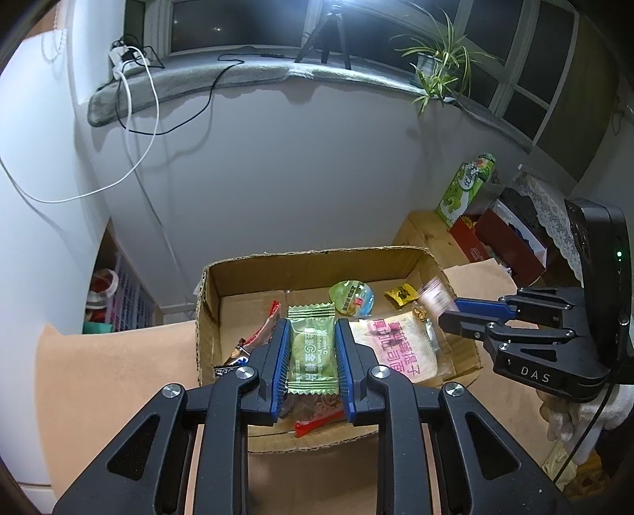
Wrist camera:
Query: am i right that the open cardboard box seen at (309, 256) is further from camera than the green candy packet seen at (313, 353)
Result: Yes.
Query: How far off is the yellow candy seen at (402, 295) from whoever took this picture? A rough figure will do. Write numbers in words.
Result: Twenty-eight centimetres.
Query: Is the green jelly cup seen at (353, 297) at less than 20 centimetres from the camera?
Result: No.
Query: which is deeper the green carton seen at (468, 186) or the blurred pink packet seen at (434, 295)
Result: The green carton.
